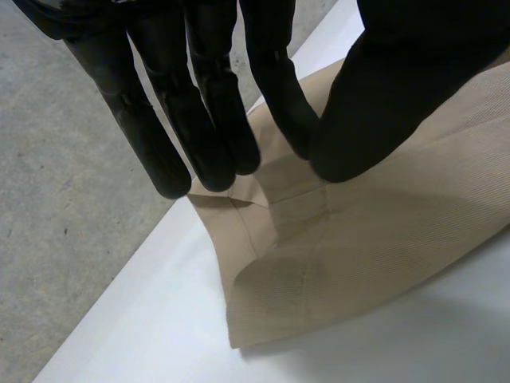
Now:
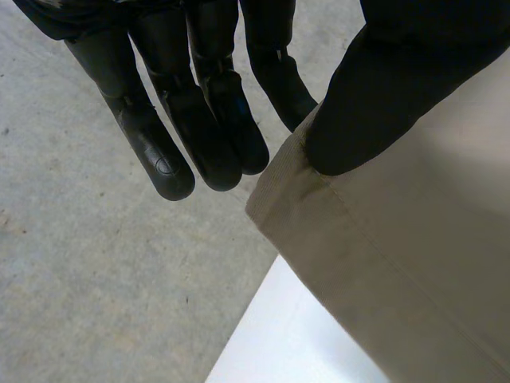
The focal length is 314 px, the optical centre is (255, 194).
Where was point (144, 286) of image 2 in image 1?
[8, 208]
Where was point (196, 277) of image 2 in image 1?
[80, 206]
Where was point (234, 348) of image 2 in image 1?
[116, 286]
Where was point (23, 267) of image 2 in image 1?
out of view
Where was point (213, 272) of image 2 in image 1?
[103, 203]
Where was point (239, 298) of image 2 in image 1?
[131, 236]
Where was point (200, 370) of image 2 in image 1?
[73, 312]
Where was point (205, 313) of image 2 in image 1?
[88, 249]
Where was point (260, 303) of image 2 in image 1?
[154, 240]
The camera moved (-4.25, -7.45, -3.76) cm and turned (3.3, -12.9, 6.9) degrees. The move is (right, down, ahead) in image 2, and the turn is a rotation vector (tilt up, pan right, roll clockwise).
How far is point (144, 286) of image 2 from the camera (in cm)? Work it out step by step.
In image 1: (8, 208)
Lens distortion: small
Corrected for the turn = (8, 208) rotated by (-3.3, 12.9, -6.9) degrees = (109, 245)
Shift in y = 245 - 286 = -41 px
Pixels from centre = 245 - 194 = 51 px
Depth = (focal length * move down - pixels from centre * move ahead) / shift = (314 * (-7.45) - 51 * (-3.76)) / (-41) = (-2339.3 - (-191.76)) / (-41) = -2147.54 / (-41) = 52.4 cm
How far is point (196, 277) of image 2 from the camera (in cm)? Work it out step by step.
In image 1: (80, 206)
Lens distortion: small
Corrected for the turn = (80, 206) rotated by (-3.3, 12.9, -6.9) degrees = (166, 237)
Shift in y = 237 - 277 = -40 px
Pixels from centre = 237 - 194 = 43 px
Depth = (focal length * move down - pixels from centre * move ahead) / shift = (314 * (-7.45) - 43 * (-3.76)) / (-40) = (-2339.3 - (-161.68)) / (-40) = -2177.62 / (-40) = 54.4 cm
